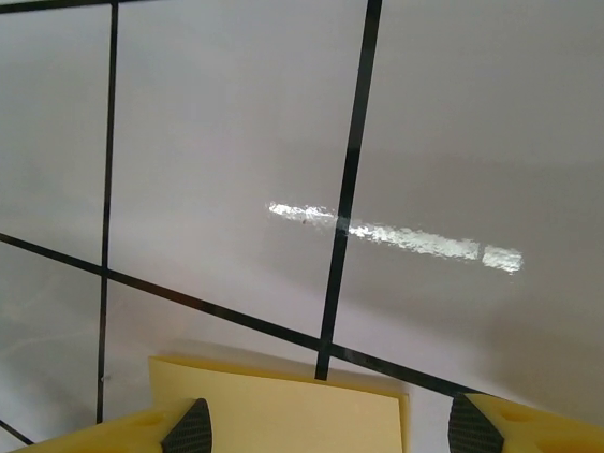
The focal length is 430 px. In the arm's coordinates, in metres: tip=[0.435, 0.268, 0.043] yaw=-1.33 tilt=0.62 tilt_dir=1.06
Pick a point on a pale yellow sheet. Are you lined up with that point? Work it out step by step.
Pale yellow sheet: pixel (310, 448)
Where the gripper would land if lowered vertically: (375, 381)
Gap right in the image: about -0.021 m
Gap up in the image: about -0.024 m
Image right, in the arm's axes = (cos(yaw), sin(yaw)) = (cos(-1.33), sin(-1.33)) = (0.238, -0.971)
Image up, in the arm's axes = (-sin(yaw), cos(yaw)) = (0.971, 0.238)
Move = gap right * image right + gap up * image up = -0.021 * (0.238, -0.971) + (-0.024) * (0.971, 0.238) = (-0.028, 0.015) m
Target = tip + move = (0.435, 0.268) + (-0.028, 0.015) = (0.407, 0.283) m
Distance to move = sqrt((-0.028)^2 + 0.015^2) = 0.032 m
Lined up (within 0.02 m)? 0.032 >= 0.02, so no
